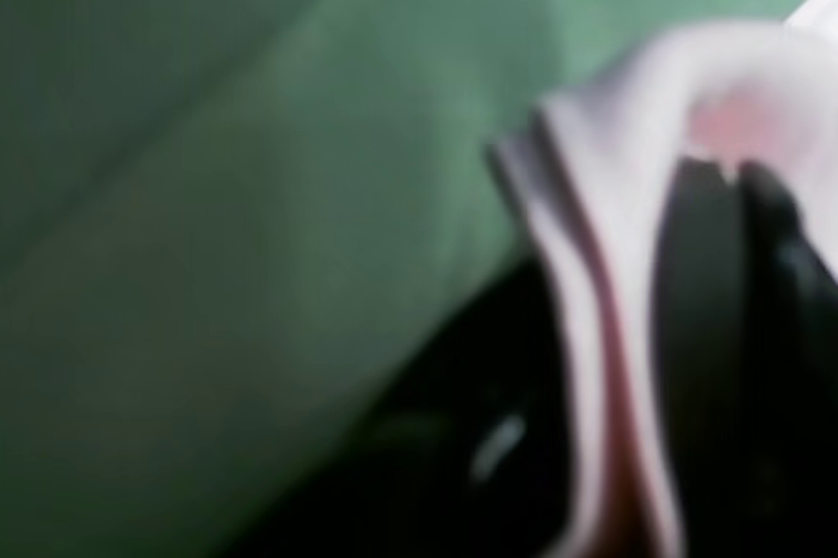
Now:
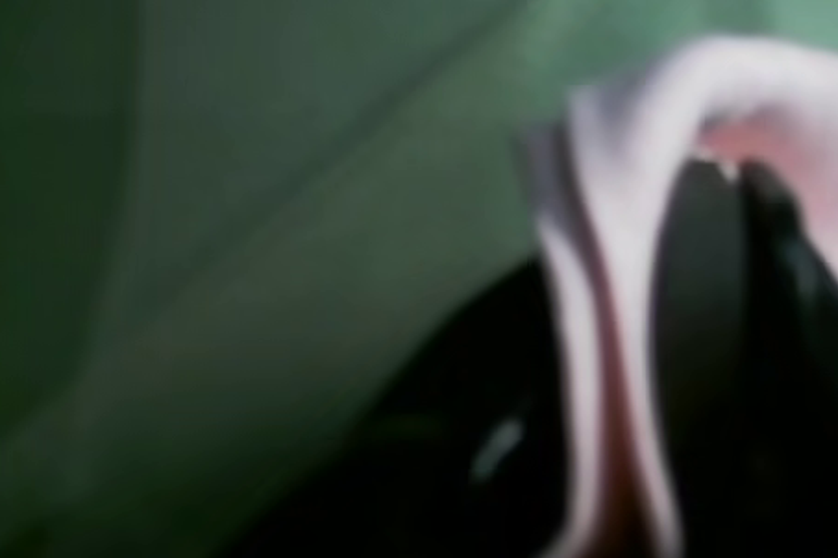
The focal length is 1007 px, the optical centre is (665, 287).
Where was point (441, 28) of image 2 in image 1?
[185, 64]
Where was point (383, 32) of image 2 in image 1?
[119, 72]
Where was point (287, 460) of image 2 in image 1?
[25, 543]
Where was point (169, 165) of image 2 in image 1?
out of view
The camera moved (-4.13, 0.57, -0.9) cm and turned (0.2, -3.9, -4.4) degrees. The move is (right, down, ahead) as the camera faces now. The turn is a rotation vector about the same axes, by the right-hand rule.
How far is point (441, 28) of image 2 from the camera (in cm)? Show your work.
In image 1: (185, 64)
Lens distortion: small
With the camera's turn undone = (185, 64) rotated by (-0.2, 3.9, 4.4) degrees = (284, 42)
Disparity in x = 284 - 441 = -157 px
Pixels from centre = 284 - 665 = -381 px
Depth = (focal length · move right - pixels from centre · move ahead) / disparity = (1007 · (-4.13) - (-381) · (-0.9)) / (-157) = (-4158.91 - 342.9) / (-157) = -4501.81 / (-157) = 28.7 cm
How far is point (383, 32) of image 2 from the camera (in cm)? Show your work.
In image 1: (119, 72)
Lens distortion: small
With the camera's turn undone = (119, 72) rotated by (-0.2, 3.9, 4.4) degrees = (222, 45)
Disparity in x = 222 - 383 = -161 px
Pixels from centre = 222 - 665 = -443 px
Depth = (focal length · move right - pixels from centre · move ahead) / disparity = (1007 · (-4.13) - (-443) · (-0.9)) / (-161) = (-4158.91 - 398.7) / (-161) = -4557.61 / (-161) = 28.3 cm
